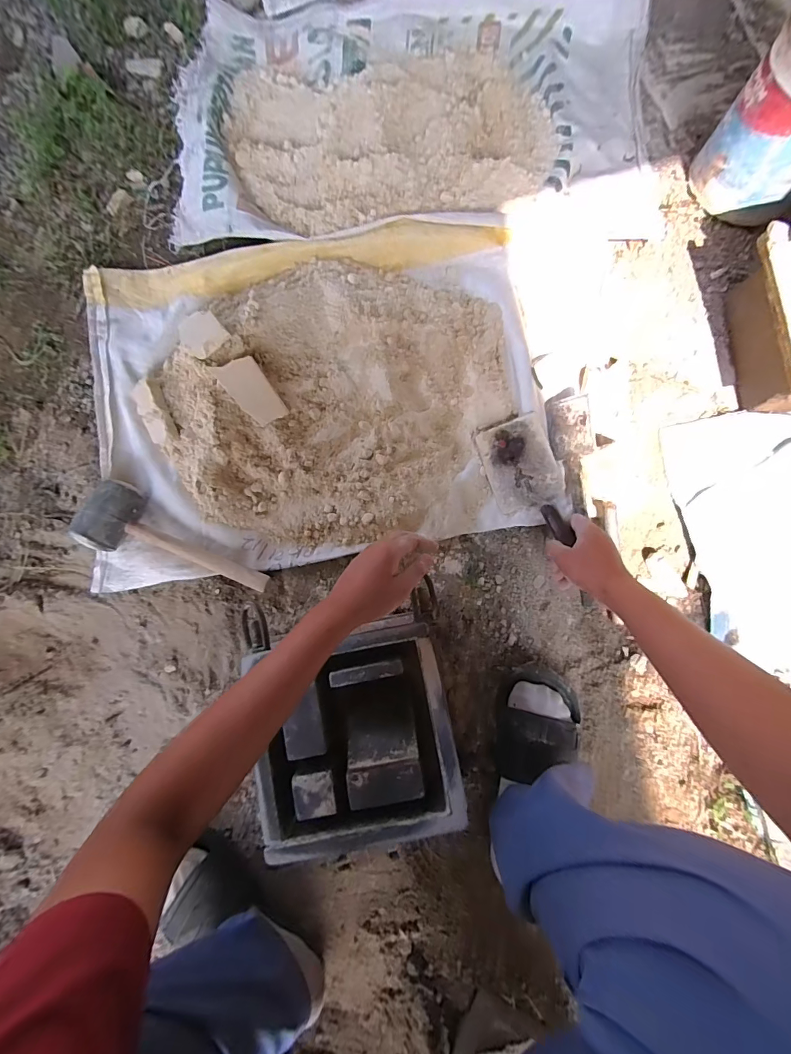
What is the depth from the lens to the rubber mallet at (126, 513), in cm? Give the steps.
Opposite edges: (69, 525), (269, 577)
Actual size across the view ≈ 30.5 cm
Apparent size = √((269 - 69)² + (577 - 525)²) = 207 px
Focal length ≈ 410 px
Depth = focal length × actual size / apparent size = 410 × 30.5 / 207 = 60.4 cm
